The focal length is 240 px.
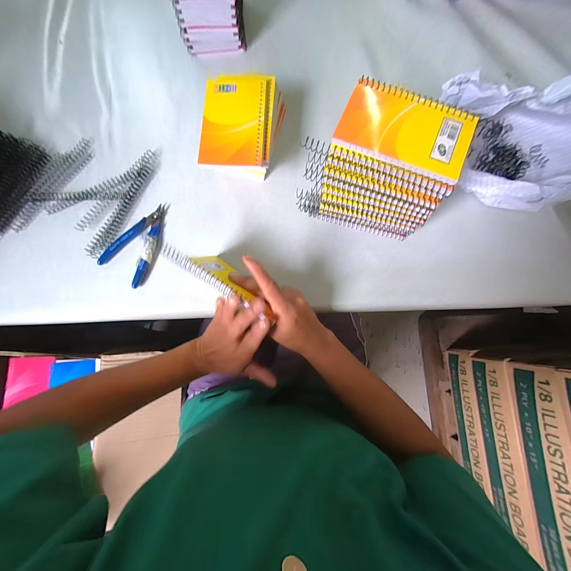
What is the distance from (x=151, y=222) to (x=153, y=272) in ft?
0.244

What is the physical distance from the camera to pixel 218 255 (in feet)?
1.162

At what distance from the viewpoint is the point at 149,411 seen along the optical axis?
0.462 metres

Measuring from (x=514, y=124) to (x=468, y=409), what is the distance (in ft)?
2.685

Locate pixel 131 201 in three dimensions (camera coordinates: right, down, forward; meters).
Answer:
(-0.235, -0.128, 0.371)

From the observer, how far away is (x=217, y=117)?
1.052 feet

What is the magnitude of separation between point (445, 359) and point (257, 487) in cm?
95.5

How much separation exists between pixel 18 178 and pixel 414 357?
1.315 metres

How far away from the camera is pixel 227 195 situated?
373 mm

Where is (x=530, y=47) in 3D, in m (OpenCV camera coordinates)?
(0.417, -0.406, 0.415)

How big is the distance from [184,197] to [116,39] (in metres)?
0.328

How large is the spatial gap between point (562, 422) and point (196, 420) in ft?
2.480

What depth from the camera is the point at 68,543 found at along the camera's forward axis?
146 millimetres

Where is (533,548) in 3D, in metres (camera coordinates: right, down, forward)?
(0.612, 0.649, 0.600)

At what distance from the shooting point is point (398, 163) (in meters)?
0.242

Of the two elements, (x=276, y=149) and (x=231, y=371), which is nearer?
(x=231, y=371)

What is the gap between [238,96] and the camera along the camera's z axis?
32.8 cm

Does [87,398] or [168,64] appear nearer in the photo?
[87,398]

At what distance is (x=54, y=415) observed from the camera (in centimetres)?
25.3

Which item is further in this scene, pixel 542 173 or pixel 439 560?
pixel 542 173

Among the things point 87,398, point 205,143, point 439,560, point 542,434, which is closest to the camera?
point 439,560

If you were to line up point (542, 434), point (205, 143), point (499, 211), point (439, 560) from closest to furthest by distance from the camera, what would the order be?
point (439, 560), point (205, 143), point (499, 211), point (542, 434)

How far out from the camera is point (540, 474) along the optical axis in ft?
1.871
